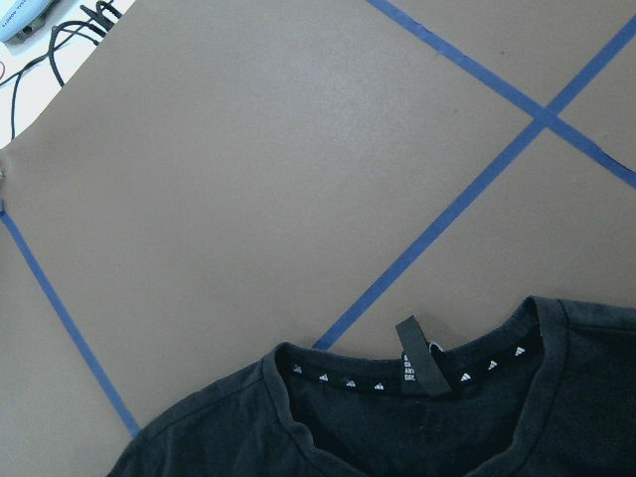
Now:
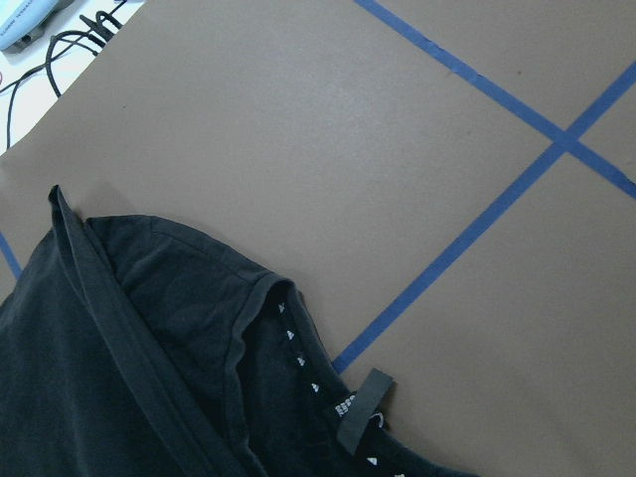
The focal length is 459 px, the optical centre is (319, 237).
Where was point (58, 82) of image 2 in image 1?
[61, 71]
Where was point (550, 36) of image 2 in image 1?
[531, 17]
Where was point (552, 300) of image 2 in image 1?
[532, 267]
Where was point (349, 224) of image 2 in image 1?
[342, 200]
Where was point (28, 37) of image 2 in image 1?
[29, 28]
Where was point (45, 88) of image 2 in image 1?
[48, 78]
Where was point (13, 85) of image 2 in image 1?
[16, 76]
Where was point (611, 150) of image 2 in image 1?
[589, 125]
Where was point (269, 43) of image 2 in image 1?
[264, 29]
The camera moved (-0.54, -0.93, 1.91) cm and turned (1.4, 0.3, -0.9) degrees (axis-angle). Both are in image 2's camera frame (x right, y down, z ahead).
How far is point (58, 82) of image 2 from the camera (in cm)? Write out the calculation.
Same point in image 1: (61, 71)
Lens distortion: small
Without the rotation = (61, 71) rotated by (-1.4, -0.3, 0.9) degrees = (63, 79)
Disparity in x = 63 - 58 = 5 px, too small to triangulate
Estimated depth ≈ 57.3 cm
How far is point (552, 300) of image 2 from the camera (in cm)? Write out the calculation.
Same point in image 1: (532, 267)
Lens distortion: small
Without the rotation = (532, 267) rotated by (-1.4, -0.3, 0.9) degrees = (529, 282)
Disparity in x = 529 - 552 = -23 px
Pixels from centre = 529 - 319 = 210 px
Depth = (focal length * move right - pixels from centre * move ahead) / disparity = (459 * (-0.54) - 210 * 1.91) / (-23) = (-247.86 - 401.1) / (-23) = -648.96 / (-23) = 28.2 cm
